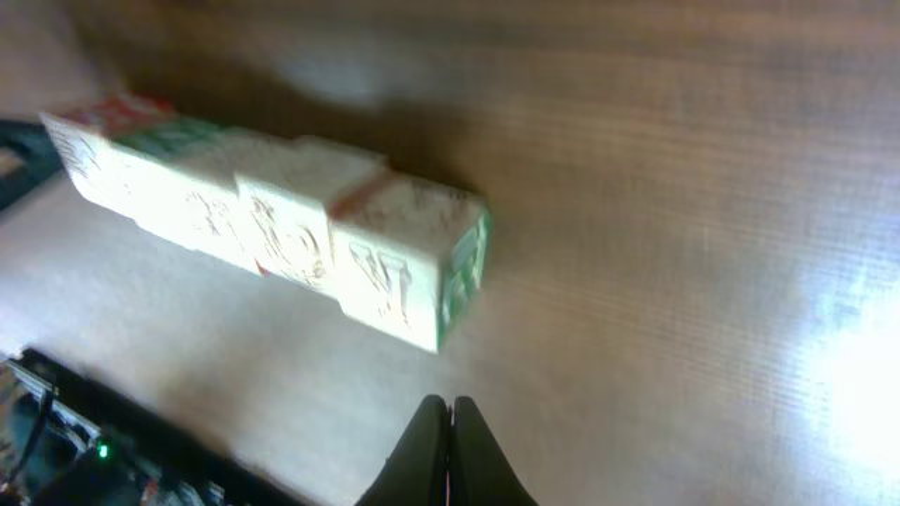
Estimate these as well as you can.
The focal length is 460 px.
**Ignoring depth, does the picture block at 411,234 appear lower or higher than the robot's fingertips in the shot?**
higher

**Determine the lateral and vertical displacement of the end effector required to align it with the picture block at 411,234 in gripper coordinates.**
0.008 m left; 0.031 m up

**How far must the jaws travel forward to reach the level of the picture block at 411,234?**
0.026 m

